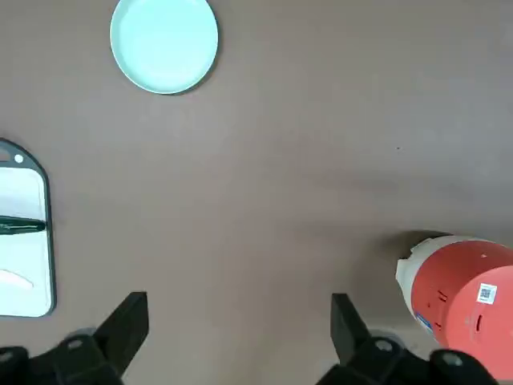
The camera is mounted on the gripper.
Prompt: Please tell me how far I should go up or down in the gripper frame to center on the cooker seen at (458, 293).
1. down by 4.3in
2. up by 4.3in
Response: 1

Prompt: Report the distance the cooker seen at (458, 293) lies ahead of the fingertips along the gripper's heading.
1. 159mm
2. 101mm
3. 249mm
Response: 3

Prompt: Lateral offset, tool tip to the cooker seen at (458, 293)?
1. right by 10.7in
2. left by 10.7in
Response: 1

